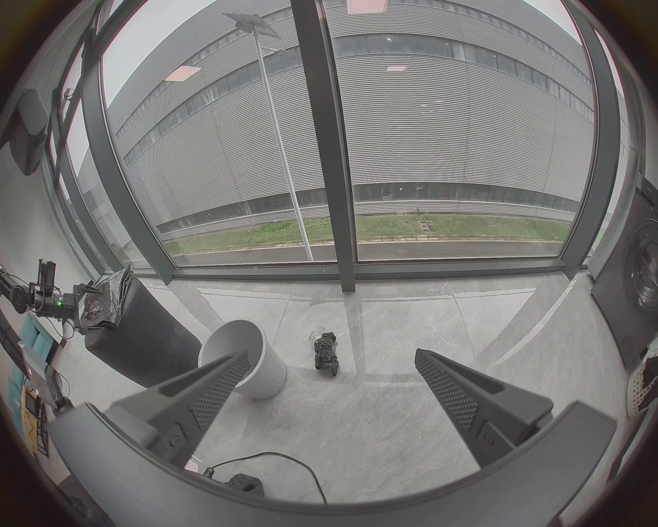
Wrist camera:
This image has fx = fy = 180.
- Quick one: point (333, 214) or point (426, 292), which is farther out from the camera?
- Point (426, 292)
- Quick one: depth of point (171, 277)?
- Roughly 116.2 cm
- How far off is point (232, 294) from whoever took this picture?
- Roughly 95.8 cm
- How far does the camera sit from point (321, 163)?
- Roughly 51.0 cm
